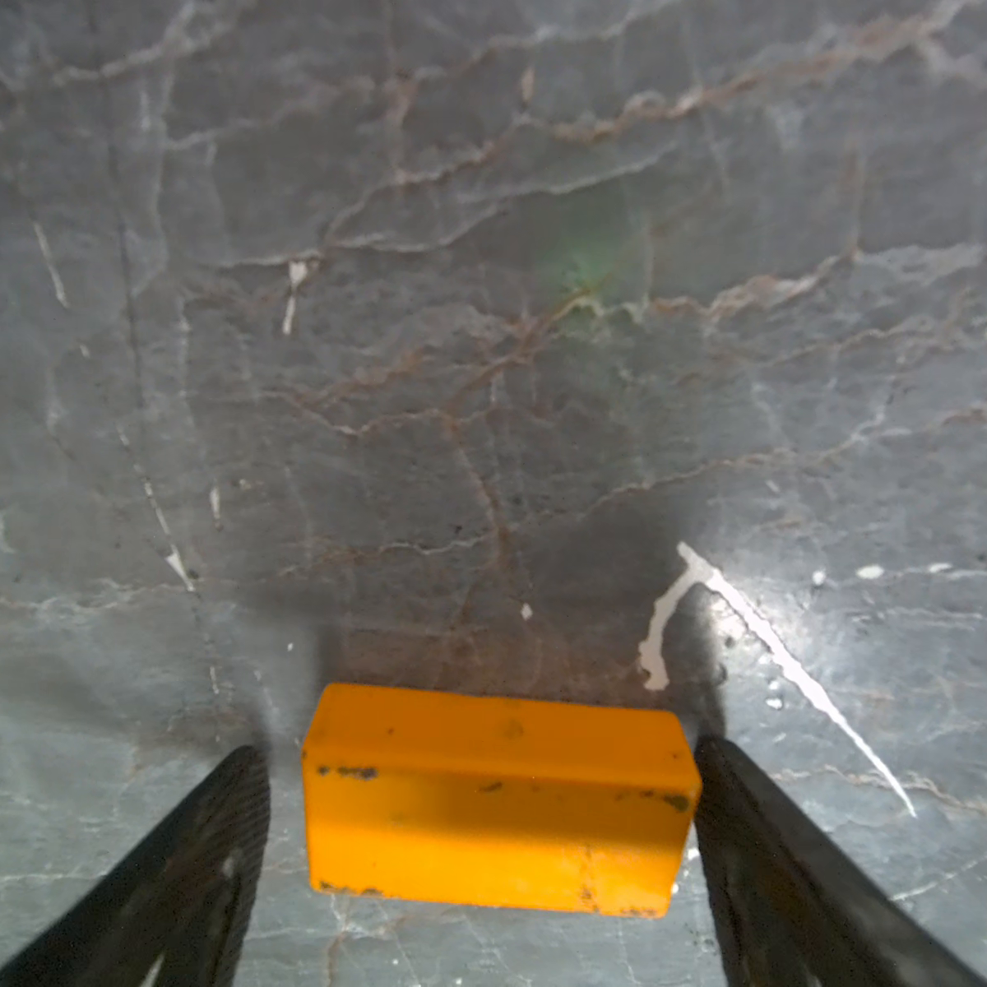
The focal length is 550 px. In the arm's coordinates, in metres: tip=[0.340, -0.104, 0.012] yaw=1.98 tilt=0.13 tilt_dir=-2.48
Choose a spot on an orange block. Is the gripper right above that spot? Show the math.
Orange block: at (495, 800)
Spot straight below the gripper: (477, 786)
Error right in the picture ≈ 0.003 m
Error up in the picture ≈ 0.012 m, after correcting for the viewing angle (in raw pixels, the point is below the landing spot)
Picture right, in the arm's axes = (cos(yaw), sin(yaw)) = (cos(1.98), sin(1.98)) = (-0.398, 0.917)
Picture up, in the arm's axes = (-sin(yaw), cos(yaw)) = (-0.917, -0.398)
Move = error right × picture right + error up × picture up = 0.003 × (-0.398, 0.917) + 0.012 × (-0.917, -0.398) = (-0.012, -0.002) m
New position = tip + move = (0.340, -0.104) + (-0.012, -0.002) = (0.328, -0.106) m
Distance to move = √((-0.012)² + (-0.002)²) = 0.012 m
Lined up (within 0.02 m)? 0.012 < 0.02, so yes
